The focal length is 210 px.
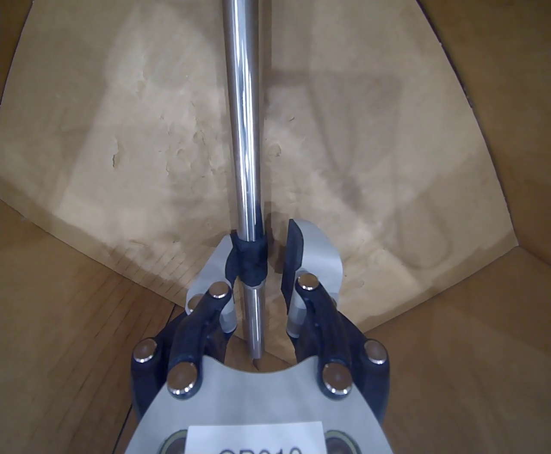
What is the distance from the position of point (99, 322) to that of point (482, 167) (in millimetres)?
241

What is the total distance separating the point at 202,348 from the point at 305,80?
11.2 centimetres

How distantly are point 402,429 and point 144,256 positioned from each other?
199 mm

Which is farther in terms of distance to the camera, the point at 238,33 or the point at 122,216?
the point at 122,216

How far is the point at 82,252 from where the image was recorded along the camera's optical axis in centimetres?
13.7

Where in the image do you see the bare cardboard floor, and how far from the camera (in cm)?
(366, 142), 10.3 cm

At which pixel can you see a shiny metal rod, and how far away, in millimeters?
(243, 107), 78 millimeters

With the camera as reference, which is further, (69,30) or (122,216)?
(122,216)

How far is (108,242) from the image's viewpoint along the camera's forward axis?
134 millimetres

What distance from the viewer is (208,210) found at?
123 mm

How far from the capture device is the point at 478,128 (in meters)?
0.098

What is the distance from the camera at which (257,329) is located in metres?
0.141

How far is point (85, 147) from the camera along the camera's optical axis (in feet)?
0.339

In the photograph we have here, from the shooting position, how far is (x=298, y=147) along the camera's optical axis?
4.10 inches

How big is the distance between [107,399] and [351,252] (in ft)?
0.534

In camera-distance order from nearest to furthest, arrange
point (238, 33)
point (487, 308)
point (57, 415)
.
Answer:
point (238, 33)
point (57, 415)
point (487, 308)

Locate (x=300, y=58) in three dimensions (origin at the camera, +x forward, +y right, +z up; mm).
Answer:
(85, 12, 72)

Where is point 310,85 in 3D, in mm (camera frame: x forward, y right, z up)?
(91, 17, 63)

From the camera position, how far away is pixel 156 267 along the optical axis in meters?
0.146
